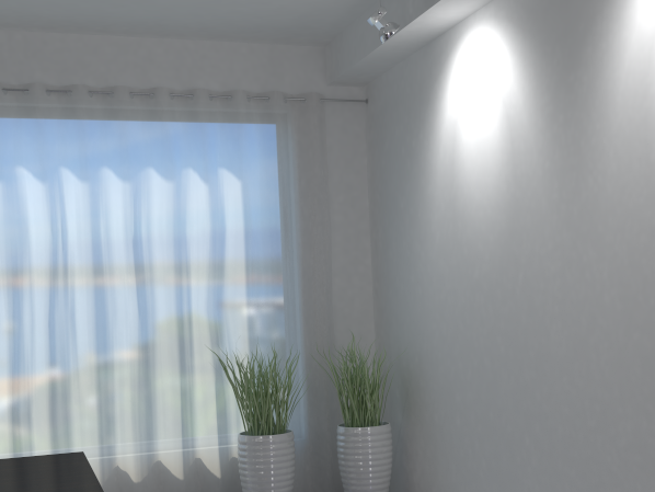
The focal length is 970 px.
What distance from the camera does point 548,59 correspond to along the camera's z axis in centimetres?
502

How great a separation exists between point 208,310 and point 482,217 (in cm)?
230

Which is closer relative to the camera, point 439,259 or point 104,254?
point 439,259

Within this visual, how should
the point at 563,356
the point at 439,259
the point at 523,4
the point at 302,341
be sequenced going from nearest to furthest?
the point at 563,356 → the point at 523,4 → the point at 439,259 → the point at 302,341

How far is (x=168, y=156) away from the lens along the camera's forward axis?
7065mm

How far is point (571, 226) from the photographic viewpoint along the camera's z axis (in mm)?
4824

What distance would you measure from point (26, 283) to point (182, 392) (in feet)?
4.30

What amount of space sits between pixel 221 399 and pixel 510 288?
2581 mm

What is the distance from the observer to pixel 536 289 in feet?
16.9

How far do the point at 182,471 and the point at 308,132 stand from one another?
2.67m

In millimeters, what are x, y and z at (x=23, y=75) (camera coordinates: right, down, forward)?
(-2099, -1176, 6913)

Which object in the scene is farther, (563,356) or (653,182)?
(563,356)

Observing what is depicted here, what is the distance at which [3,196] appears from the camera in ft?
22.0

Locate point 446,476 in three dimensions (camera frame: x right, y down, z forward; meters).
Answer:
(0.78, 1.52, 6.31)

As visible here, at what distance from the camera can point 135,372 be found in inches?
271

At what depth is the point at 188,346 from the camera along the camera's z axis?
706 centimetres

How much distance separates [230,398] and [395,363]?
1244mm

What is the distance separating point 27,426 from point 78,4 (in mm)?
2828

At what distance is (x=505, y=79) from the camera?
5.46 meters

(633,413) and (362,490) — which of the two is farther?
(362,490)

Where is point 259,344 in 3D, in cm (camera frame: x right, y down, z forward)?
(-51, 73, 720)

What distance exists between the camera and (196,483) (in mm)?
7017

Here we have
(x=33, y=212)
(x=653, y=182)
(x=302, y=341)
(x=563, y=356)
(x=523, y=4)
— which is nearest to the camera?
(x=653, y=182)
